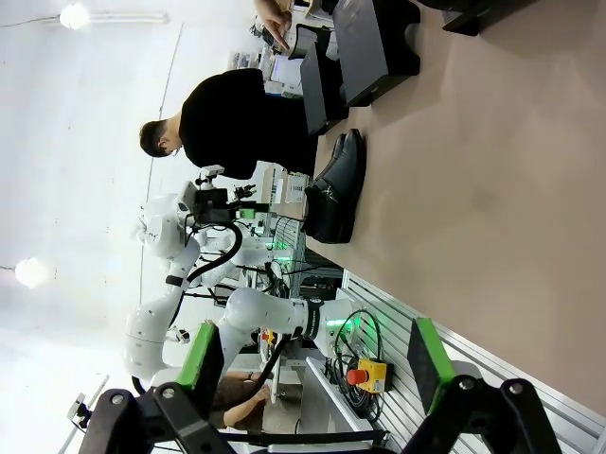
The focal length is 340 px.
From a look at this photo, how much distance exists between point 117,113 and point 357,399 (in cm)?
502.1

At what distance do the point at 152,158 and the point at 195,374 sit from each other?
5015 mm

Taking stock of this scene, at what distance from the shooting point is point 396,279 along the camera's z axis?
0.556 meters

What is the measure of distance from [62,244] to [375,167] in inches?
195.04

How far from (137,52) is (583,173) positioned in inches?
225.44

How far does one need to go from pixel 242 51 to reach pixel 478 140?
5.482 m

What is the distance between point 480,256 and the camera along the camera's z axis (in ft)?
1.180

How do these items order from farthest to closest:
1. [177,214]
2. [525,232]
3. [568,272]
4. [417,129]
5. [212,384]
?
[177,214] > [417,129] > [525,232] > [568,272] > [212,384]

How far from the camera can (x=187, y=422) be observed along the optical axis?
0.271ft

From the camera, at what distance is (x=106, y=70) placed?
13.834ft

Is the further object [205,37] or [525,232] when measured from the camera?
[205,37]

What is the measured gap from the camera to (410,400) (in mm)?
666

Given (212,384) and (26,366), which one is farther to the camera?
(26,366)

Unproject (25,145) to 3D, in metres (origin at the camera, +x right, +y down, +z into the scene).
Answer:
(-4.176, -1.327, 3.807)

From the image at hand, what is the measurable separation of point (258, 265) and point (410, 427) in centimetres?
169.3

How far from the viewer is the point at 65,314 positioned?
13.342ft

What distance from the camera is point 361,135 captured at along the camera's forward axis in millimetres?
789

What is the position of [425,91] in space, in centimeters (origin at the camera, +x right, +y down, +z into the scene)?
(20.0, -23.4, 50.8)

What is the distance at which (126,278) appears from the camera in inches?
172.45

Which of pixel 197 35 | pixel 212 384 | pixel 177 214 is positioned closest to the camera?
pixel 212 384

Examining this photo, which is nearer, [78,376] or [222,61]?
[78,376]

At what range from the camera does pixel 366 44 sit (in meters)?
0.570

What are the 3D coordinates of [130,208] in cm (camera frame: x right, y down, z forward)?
(-244.1, -35.4, 440.9)
